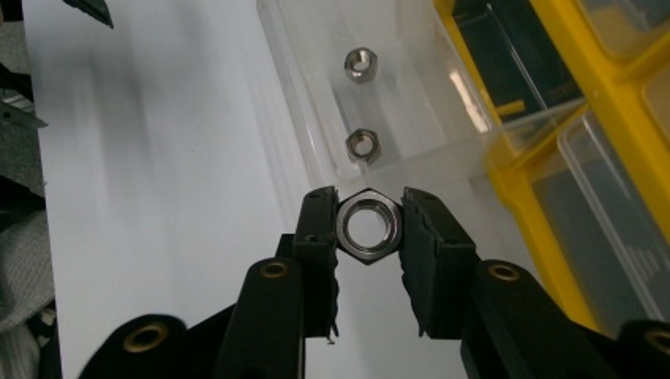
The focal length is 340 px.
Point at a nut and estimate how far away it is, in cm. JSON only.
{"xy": [361, 59], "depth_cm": 23.3}
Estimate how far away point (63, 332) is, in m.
0.247
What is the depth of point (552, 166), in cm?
19.2
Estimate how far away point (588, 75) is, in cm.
12.3
